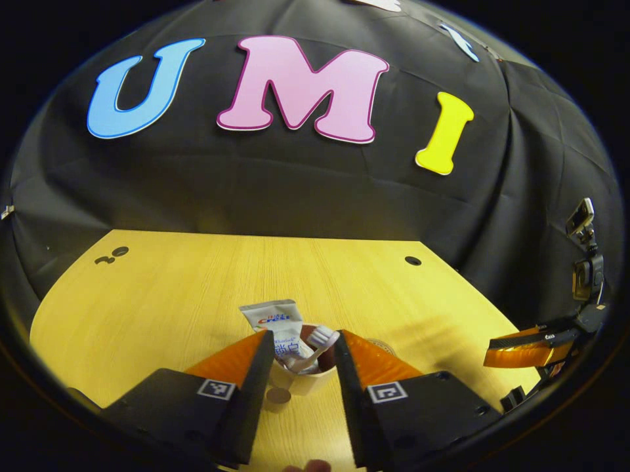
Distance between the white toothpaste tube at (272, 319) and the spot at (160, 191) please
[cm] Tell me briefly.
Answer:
50.2 cm
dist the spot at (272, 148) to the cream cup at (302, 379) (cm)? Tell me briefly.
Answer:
Straight line: 47.3 cm.
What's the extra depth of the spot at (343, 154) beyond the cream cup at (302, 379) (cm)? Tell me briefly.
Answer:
Around 31.3 cm deeper.
